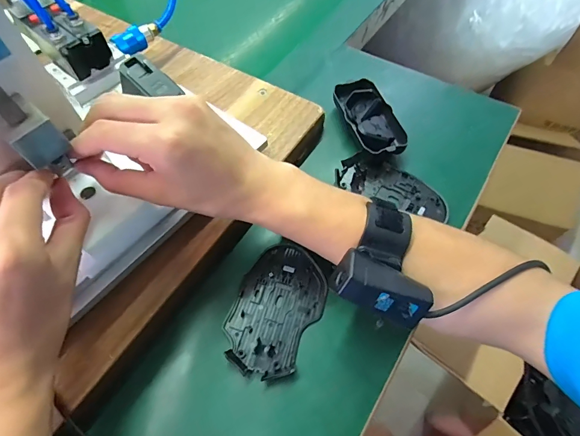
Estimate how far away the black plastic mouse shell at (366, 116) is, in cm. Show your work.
Edge pixels: (350, 82), (394, 154)
Actual span ~ 9.6 cm
Span in pixels = sqrt((394 - 350)**2 + (154 - 82)**2) = 84 px
Focal length ~ 360 px
Distance from the camera = focal length * actual span / span in pixels = 360 * 9.6 / 84 = 41.1 cm
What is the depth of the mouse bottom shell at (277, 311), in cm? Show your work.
Edge pixels: (306, 249), (243, 375)
Actual span ~ 12.3 cm
Span in pixels = sqrt((306 - 243)**2 + (375 - 249)**2) = 141 px
Distance from the camera = focal length * actual span / span in pixels = 360 * 12.3 / 141 = 31.4 cm
